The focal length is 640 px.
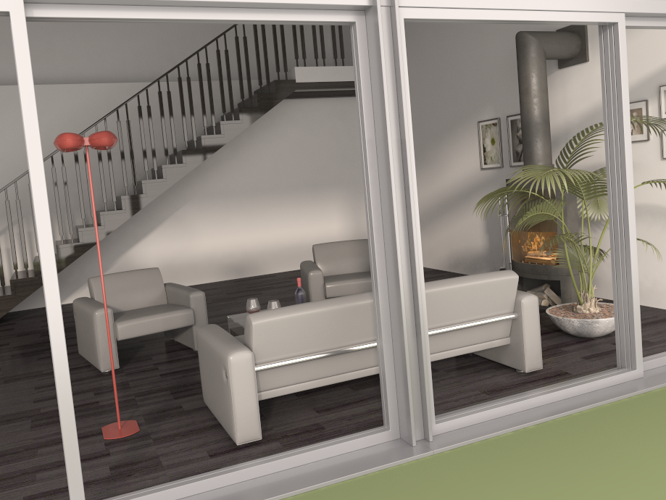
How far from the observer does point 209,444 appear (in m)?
3.60

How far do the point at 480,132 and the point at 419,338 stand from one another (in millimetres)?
4971

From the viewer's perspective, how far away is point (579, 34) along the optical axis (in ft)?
20.0

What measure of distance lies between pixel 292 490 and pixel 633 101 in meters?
4.61

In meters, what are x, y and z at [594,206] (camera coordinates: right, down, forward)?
(2.38, -0.40, 5.84)

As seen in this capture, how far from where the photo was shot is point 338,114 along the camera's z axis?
1033 centimetres

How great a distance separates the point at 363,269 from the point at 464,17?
3.85 metres

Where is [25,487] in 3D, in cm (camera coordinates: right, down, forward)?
(-155, 119, 327)

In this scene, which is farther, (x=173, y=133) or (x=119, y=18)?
(x=173, y=133)

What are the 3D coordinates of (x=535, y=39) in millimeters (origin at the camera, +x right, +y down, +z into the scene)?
(1874, -1944, 5870)

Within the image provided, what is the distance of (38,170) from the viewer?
2556mm

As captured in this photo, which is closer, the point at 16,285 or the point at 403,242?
the point at 403,242

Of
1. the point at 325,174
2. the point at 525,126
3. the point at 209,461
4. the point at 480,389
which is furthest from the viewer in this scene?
the point at 325,174

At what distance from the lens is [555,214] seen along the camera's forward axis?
485 cm

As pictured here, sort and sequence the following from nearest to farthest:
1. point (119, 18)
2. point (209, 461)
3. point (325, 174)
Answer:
point (119, 18) < point (209, 461) < point (325, 174)

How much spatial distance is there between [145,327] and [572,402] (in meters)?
3.29

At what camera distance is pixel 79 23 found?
9.63 metres

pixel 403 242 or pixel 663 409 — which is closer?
pixel 403 242

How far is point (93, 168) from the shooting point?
8922 mm

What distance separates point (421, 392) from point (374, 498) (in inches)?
26.1

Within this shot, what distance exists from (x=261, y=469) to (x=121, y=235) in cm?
671

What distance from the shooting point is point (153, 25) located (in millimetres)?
10048

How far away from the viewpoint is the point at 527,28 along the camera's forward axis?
675 centimetres
